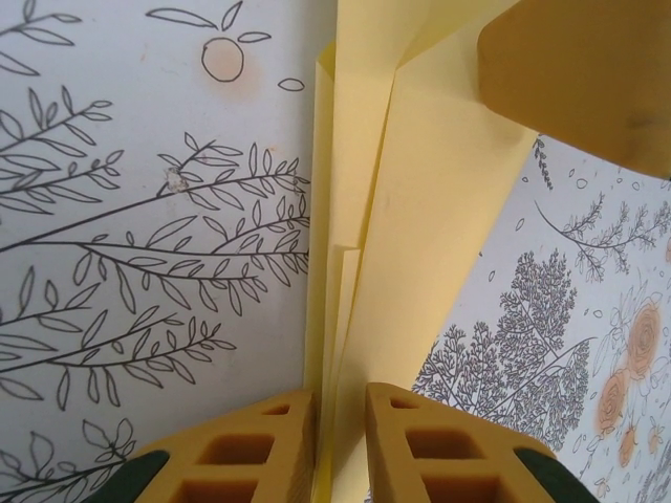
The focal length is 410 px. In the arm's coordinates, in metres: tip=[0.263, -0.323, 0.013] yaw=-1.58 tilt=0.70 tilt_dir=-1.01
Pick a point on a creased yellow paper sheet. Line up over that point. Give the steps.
Creased yellow paper sheet: pixel (453, 156)
Going straight down, the gripper lands at: (339, 405)
Error right in the picture ≈ 0.033 m
Error up in the picture ≈ 0.057 m
Picture right, in the arm's axes = (cos(yaw), sin(yaw)) = (cos(-1.58), sin(-1.58)) = (-0.009, -1.000)
Picture up, in the arm's axes = (-sin(yaw), cos(yaw)) = (1.000, -0.009)
Move = error right × picture right + error up × picture up = 0.033 × (-0.009, -1.000) + 0.057 × (1.000, -0.009) = (0.057, -0.034) m
Target = tip + move = (0.263, -0.323) + (0.057, -0.034) = (0.320, -0.357) m
Distance to move = √(0.057² + (-0.034)²) = 0.066 m
Lined up to begin with (within 0.02 m)? 0.066 ≥ 0.02, so no
